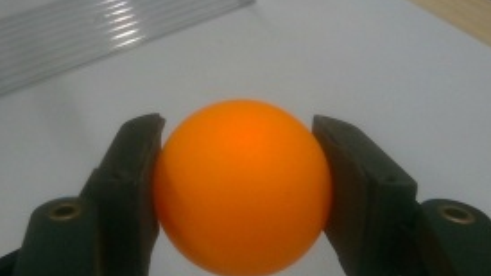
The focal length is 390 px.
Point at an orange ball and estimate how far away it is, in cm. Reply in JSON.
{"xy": [241, 176], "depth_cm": 7.1}
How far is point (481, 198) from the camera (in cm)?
20.9
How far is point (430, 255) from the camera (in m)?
0.060
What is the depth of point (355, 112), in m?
0.250
